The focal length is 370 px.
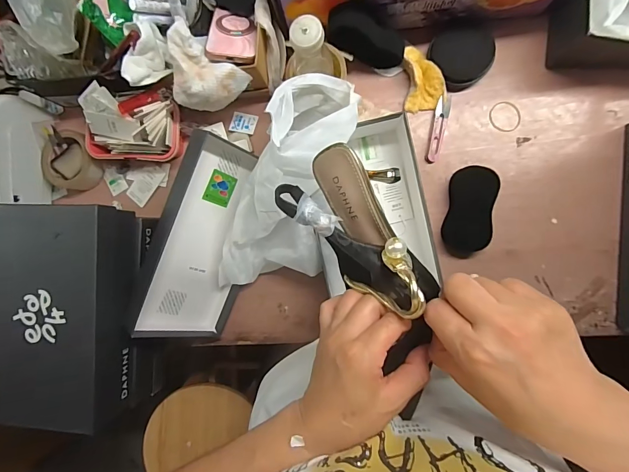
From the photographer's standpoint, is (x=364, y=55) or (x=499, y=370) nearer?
(x=499, y=370)

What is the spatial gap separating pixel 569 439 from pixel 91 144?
27.42 inches

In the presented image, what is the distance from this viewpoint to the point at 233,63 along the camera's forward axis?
1.654ft

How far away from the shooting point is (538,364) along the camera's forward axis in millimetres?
228

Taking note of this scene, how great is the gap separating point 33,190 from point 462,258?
725 millimetres

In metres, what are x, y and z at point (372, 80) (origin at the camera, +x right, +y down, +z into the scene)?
(0.092, -0.252, 0.603)

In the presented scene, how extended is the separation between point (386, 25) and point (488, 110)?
203mm

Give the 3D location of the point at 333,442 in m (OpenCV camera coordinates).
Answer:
(0.013, 0.149, 0.267)

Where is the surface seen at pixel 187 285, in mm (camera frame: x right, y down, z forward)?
(-205, 78, 574)

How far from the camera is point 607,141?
0.580 meters

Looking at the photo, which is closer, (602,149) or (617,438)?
(617,438)

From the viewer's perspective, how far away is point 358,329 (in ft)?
0.926

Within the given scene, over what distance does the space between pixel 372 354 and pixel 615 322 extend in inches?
19.88

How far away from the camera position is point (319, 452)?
0.270 meters

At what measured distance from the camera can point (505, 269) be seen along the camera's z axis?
0.587m

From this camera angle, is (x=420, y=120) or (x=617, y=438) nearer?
(x=617, y=438)

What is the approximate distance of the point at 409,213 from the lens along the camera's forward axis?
59.7cm

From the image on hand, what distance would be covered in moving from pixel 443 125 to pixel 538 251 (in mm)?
240

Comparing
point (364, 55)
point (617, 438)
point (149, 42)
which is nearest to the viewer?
point (617, 438)

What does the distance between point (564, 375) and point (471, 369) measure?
0.050 metres

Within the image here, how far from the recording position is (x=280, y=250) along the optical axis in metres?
0.560

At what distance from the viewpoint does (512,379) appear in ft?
0.744

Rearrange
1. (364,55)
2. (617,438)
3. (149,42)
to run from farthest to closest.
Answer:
1. (364,55)
2. (149,42)
3. (617,438)
